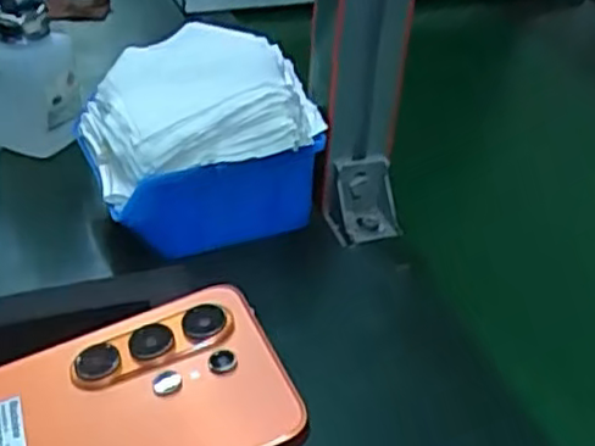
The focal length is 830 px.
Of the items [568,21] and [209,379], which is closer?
[209,379]

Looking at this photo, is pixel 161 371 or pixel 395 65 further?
pixel 395 65

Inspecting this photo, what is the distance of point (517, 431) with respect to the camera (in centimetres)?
41.3

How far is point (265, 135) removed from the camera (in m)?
0.464

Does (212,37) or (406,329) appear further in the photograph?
(212,37)

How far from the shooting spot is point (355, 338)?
45.4 centimetres

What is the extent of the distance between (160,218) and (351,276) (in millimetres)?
120

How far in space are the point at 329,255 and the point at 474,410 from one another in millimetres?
141

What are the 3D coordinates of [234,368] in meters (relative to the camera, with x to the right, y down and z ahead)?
(-0.021, 0.049, 0.273)

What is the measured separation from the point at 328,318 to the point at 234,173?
3.93 inches

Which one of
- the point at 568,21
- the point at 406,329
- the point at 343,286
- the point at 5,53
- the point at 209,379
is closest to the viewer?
the point at 209,379

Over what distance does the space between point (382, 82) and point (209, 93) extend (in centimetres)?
10.7

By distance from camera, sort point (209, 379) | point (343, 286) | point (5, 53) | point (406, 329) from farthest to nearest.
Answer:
point (5, 53)
point (343, 286)
point (406, 329)
point (209, 379)

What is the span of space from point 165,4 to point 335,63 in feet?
1.335

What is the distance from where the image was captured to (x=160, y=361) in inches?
10.90

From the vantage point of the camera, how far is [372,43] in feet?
1.584

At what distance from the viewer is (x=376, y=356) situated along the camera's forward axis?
440 mm

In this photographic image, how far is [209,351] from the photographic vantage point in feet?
0.915

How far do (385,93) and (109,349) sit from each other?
0.928 feet

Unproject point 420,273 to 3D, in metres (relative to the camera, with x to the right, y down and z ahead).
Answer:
(0.071, 0.030, 0.492)

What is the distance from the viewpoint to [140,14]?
859 mm

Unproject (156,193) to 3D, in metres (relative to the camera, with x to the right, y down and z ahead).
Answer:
(-0.080, -0.017, 0.463)

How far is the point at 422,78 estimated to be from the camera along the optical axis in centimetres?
103.0
